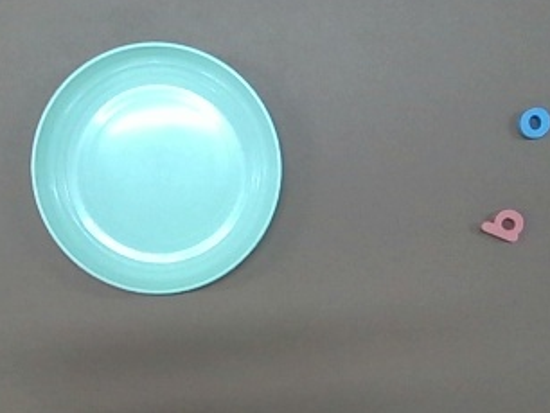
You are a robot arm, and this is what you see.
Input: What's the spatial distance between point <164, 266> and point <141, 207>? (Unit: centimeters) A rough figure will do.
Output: 5 centimeters
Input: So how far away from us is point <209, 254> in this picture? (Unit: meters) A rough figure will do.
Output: 0.57 meters
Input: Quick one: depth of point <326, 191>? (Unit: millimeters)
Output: 588 millimeters
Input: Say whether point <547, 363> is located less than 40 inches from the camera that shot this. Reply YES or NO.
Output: YES
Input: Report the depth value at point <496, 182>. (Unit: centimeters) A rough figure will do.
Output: 60 centimeters
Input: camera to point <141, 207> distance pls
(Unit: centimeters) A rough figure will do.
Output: 57 centimeters
